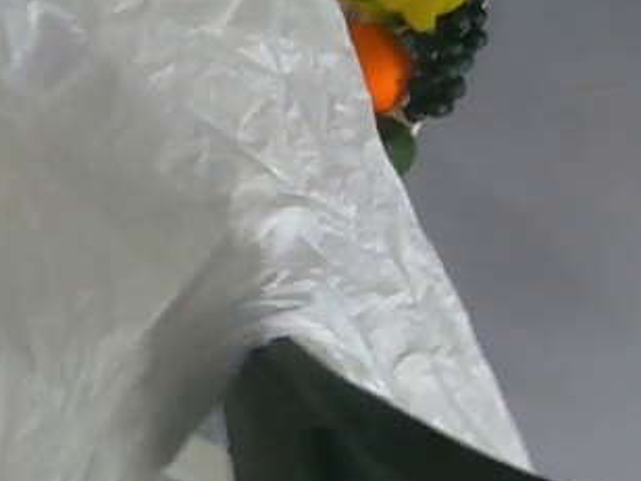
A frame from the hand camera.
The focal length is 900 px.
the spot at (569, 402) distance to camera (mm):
888
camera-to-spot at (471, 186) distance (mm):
872
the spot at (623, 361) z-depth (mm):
845
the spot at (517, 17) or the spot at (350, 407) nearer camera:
spot at (350, 407)
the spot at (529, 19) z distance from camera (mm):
791
